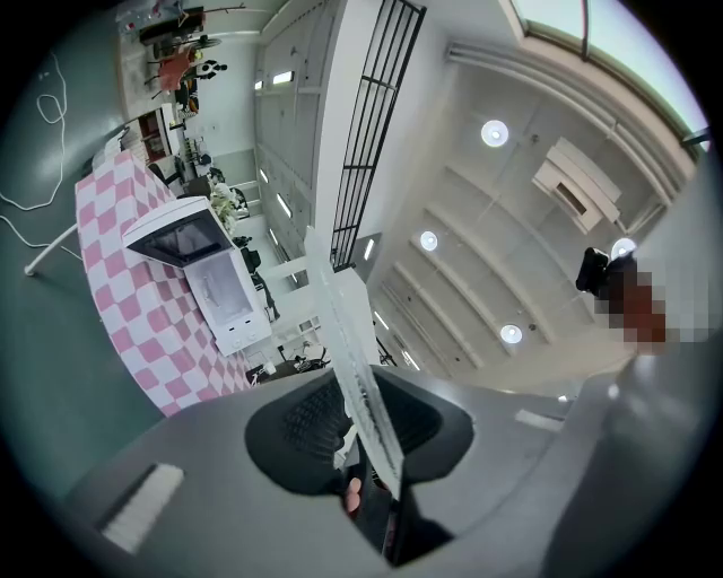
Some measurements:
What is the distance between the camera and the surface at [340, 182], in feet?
Roughly 9.2 feet.
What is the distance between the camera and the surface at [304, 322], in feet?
Roughly 10.5 feet.
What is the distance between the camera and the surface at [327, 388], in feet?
Roughly 0.3 feet.
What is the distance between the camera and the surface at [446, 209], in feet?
Roughly 14.2 feet.
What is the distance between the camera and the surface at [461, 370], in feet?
Roughly 17.9 feet.
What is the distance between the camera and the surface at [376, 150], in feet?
Roughly 9.1 feet.
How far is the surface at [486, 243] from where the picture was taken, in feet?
Roughly 12.5 feet.
